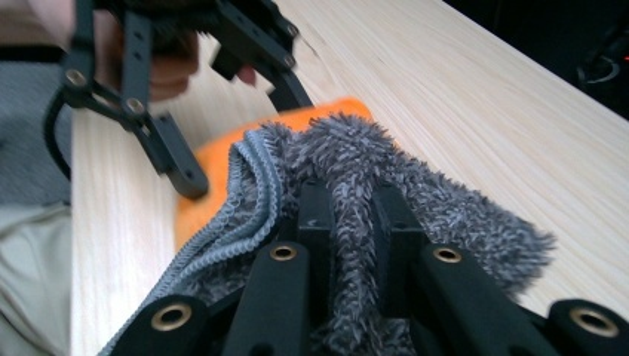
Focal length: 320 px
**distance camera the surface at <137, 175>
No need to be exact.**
25 centimeters

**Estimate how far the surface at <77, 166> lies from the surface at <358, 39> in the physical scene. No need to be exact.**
37 centimeters

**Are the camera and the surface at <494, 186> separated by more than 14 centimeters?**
Yes

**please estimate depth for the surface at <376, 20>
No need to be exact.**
51 centimeters

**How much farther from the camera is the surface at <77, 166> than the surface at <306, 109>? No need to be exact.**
6 centimeters

